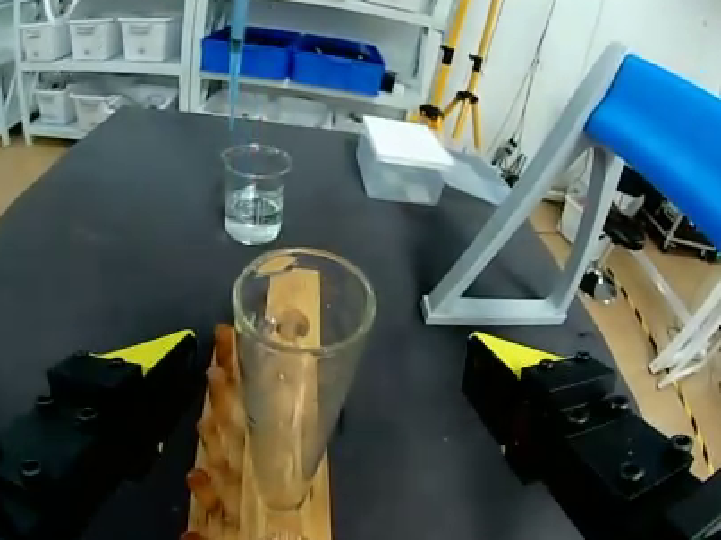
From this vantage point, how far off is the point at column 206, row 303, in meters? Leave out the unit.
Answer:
0.299
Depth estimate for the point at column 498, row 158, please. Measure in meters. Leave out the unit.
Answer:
2.466
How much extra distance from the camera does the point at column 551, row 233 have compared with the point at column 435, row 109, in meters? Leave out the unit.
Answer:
0.567
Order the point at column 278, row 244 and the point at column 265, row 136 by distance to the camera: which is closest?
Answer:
point at column 278, row 244
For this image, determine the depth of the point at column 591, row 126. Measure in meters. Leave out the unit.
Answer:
0.210
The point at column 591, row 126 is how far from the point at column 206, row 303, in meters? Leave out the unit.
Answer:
0.325
